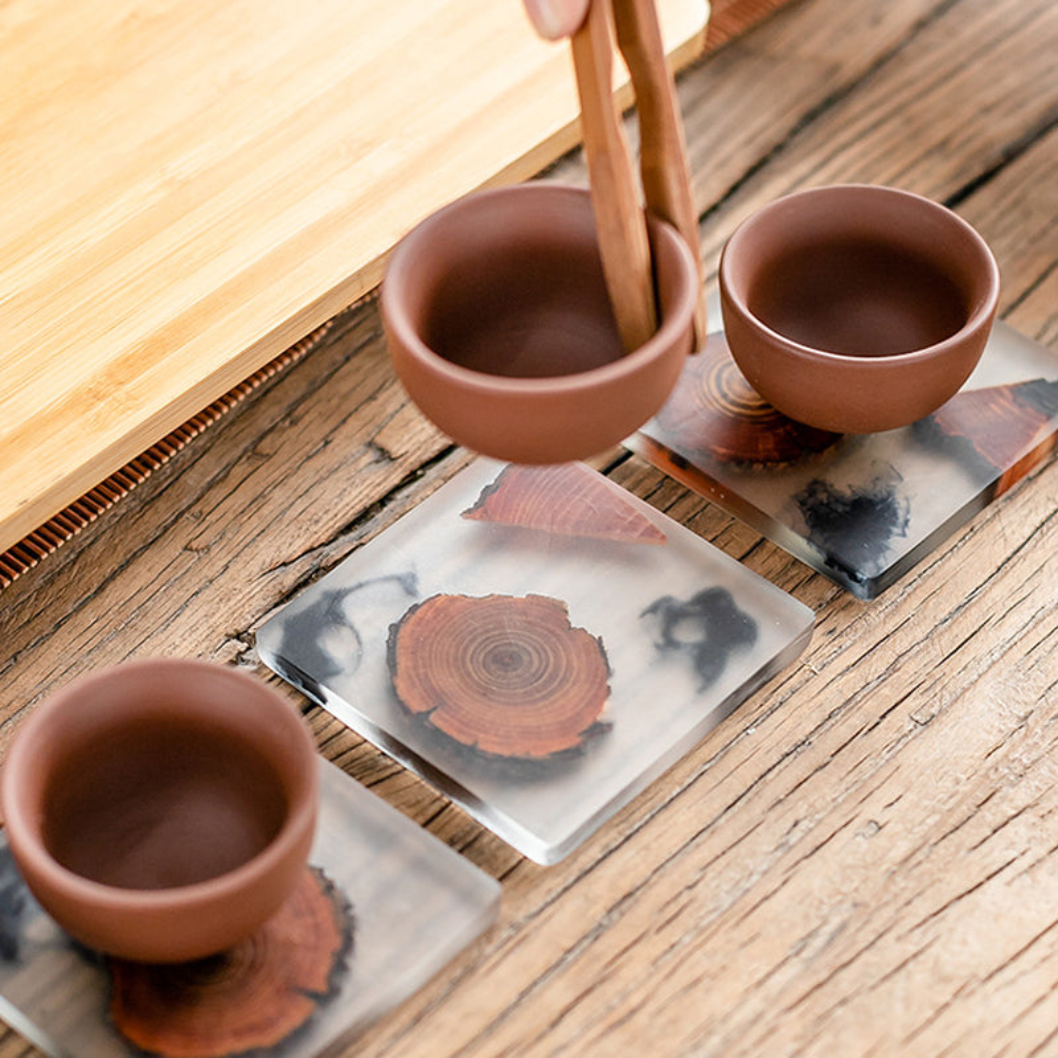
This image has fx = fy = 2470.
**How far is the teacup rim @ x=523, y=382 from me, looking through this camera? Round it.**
From where the picture was taken, the teacup rim @ x=523, y=382 is about 0.47 m away.

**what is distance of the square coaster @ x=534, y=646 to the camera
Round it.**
The camera is separated from the square coaster @ x=534, y=646 by 0.57 m.

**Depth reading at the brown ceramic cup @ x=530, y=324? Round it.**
Along the camera's viewing axis, the brown ceramic cup @ x=530, y=324 is 0.53 m out.

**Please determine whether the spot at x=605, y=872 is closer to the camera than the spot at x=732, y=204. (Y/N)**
Y.

